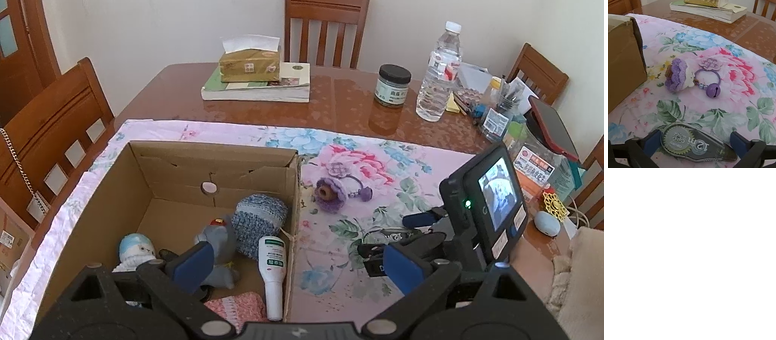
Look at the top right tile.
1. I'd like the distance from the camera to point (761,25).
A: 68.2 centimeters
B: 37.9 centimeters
B
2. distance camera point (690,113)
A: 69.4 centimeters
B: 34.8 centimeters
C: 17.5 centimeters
C
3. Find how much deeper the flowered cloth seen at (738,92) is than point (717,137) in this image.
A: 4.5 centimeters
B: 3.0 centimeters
A
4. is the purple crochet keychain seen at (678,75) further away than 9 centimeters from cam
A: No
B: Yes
B
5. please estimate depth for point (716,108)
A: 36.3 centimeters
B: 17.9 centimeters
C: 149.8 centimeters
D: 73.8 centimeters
B
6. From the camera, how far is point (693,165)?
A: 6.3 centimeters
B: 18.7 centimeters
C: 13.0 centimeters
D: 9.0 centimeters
C
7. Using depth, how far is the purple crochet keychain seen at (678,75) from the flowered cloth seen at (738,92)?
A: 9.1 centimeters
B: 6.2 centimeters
A
